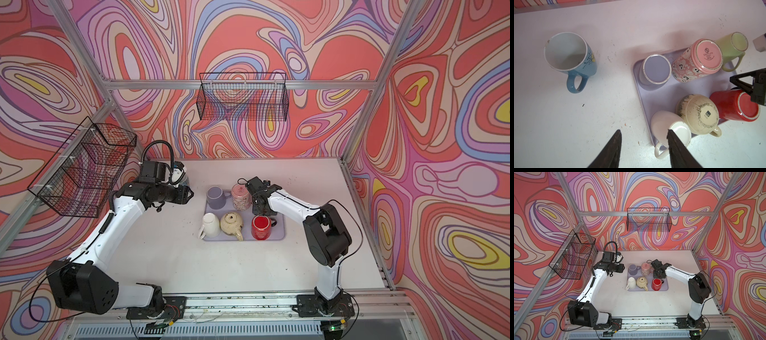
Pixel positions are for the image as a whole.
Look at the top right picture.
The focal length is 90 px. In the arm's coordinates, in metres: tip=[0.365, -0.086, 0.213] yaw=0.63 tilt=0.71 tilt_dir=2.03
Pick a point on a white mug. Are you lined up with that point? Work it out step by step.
White mug: pixel (663, 123)
Where the gripper would land, going straight down: (634, 116)
Error right in the picture: about 0.063 m
Error up in the picture: about -0.009 m
Picture right, in the arm's axes = (cos(yaw), sin(yaw)) = (cos(0.63), sin(0.63)) = (0.808, 0.589)
Picture up, in the arm's axes = (-sin(yaw), cos(yaw)) = (-0.589, 0.808)
Move = error right * picture right + error up * picture up = 0.063 * (0.808, 0.589) + (-0.009) * (-0.589, 0.808) = (0.056, 0.030) m
Target = tip + move = (0.365, -0.086) + (0.056, 0.030) = (0.421, -0.056) m
Distance to move = sqrt(0.056^2 + 0.030^2) = 0.064 m
Lined up (within 0.02 m)? 0.064 >= 0.02, so no
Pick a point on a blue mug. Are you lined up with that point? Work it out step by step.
Blue mug: pixel (567, 55)
Where the gripper would land, going straight down: (634, 116)
Error right in the picture: about -0.178 m
Error up in the picture: about 0.150 m
Picture right, in the arm's axes = (cos(yaw), sin(yaw)) = (cos(0.63), sin(0.63)) = (0.808, 0.589)
Picture up, in the arm's axes = (-sin(yaw), cos(yaw)) = (-0.589, 0.808)
Move = error right * picture right + error up * picture up = -0.178 * (0.808, 0.589) + 0.150 * (-0.589, 0.808) = (-0.232, 0.016) m
Target = tip + move = (0.365, -0.086) + (-0.232, 0.016) = (0.133, -0.070) m
Distance to move = sqrt((-0.232)^2 + 0.016^2) = 0.233 m
Lined up (within 0.02 m)? 0.233 >= 0.02, so no
